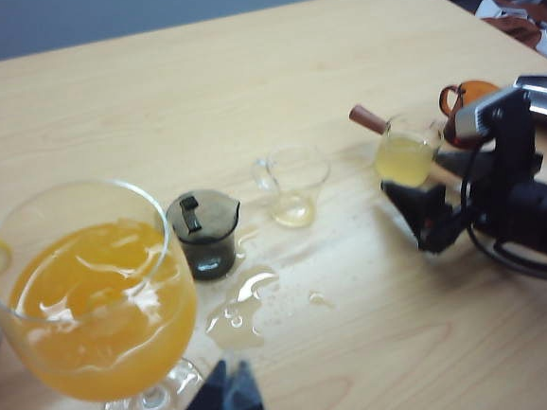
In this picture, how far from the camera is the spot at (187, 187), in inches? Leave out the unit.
18
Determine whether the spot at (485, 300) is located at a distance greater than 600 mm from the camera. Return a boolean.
false
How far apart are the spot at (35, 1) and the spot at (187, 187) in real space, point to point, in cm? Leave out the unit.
148
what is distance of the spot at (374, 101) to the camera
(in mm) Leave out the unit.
572
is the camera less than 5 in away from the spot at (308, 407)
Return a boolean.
false
